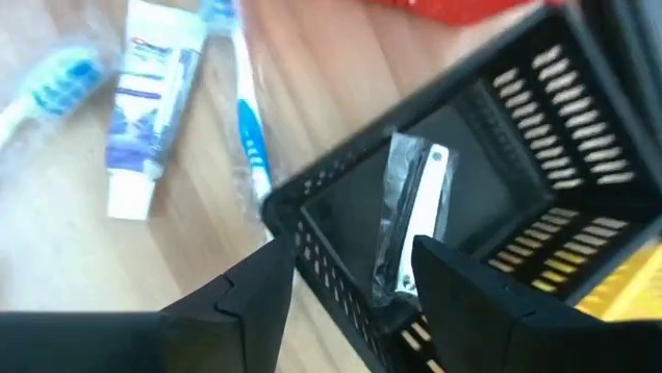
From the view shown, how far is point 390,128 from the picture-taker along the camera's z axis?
128 mm

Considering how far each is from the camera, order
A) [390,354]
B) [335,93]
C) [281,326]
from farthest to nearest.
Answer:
[335,93], [390,354], [281,326]

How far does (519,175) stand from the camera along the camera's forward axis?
0.195m

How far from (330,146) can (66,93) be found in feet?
0.389

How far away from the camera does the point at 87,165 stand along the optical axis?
0.506ft

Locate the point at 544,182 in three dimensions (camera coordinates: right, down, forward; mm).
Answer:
(124, -2, 195)

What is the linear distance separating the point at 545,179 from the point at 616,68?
0.256 ft

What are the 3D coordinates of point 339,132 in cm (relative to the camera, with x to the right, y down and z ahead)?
(0.5, -2.8, 17.7)

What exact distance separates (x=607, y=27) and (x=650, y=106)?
0.051m

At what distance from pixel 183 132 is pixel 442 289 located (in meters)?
0.136

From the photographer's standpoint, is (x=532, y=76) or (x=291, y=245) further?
(x=532, y=76)

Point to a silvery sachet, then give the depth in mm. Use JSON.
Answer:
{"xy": [411, 217], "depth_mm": 173}

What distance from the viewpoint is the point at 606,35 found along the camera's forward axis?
195mm

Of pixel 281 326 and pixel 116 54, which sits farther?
pixel 116 54

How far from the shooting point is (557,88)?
0.527 ft

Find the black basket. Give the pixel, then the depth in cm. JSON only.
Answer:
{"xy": [309, 207], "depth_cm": 17.2}

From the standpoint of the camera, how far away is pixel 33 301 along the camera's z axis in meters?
0.150

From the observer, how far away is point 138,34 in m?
0.153

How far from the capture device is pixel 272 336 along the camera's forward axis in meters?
0.079
